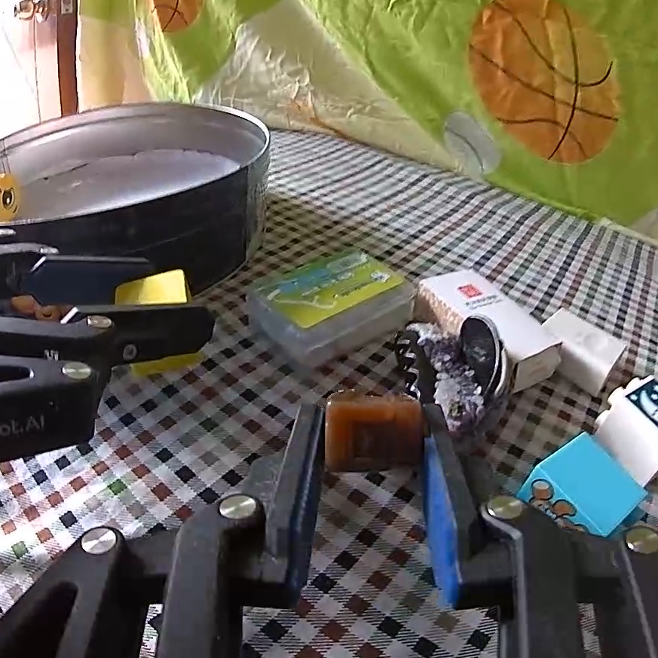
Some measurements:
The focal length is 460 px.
As the camera sees it, on which side, right or left, is the brown comb free to be touched without a sideways swipe also catching the blue bear block at x=583, y=488?
Left.
Does moving the white moon block at x=652, y=423 a short way to the left in the image take it farther from the brown comb?
No.
With col = int(2 * x / width), which index would the blue bear block at x=583, y=488 get, column 0 or column 1?
Column 1.
A robot ignoring depth compares the image sizes of the brown comb and the white moon block at x=652, y=423. Would it overestimate or underestimate the true size of the white moon block at x=652, y=423 relative to the brown comb?
Underestimate.
With depth measured from the camera, does `depth(the white moon block at x=652, y=423) < depth(the brown comb)` hold?
No.
